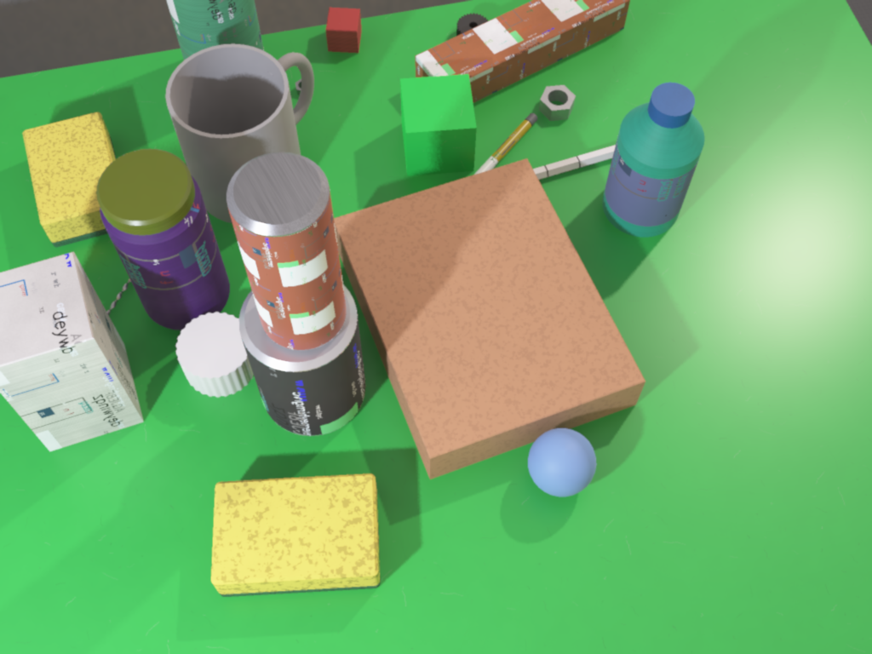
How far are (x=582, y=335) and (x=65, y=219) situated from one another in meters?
0.39

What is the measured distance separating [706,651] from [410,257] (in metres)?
0.33

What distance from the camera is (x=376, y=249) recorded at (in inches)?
30.10

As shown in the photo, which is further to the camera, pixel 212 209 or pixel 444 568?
pixel 212 209

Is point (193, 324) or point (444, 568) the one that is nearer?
point (444, 568)

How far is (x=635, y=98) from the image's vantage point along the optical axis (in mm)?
886

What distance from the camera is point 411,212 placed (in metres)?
0.78

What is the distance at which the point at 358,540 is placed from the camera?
2.190ft

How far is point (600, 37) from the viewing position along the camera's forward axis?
0.91 m

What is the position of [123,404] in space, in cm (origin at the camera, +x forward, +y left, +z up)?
(71.0, 21.1, -5.2)

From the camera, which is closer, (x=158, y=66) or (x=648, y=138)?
(x=648, y=138)

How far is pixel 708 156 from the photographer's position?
85.7 cm

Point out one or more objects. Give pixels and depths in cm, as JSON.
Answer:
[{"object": "sponge", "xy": [295, 536], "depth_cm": 66.9}, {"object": "cap", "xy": [214, 355], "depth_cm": 73.3}]

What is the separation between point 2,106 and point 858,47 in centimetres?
73.2

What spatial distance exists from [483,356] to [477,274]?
0.216ft

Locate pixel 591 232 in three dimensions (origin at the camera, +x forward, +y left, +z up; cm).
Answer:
(82.1, -12.1, 7.3)

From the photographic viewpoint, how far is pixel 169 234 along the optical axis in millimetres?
672

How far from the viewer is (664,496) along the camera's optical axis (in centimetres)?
71.8
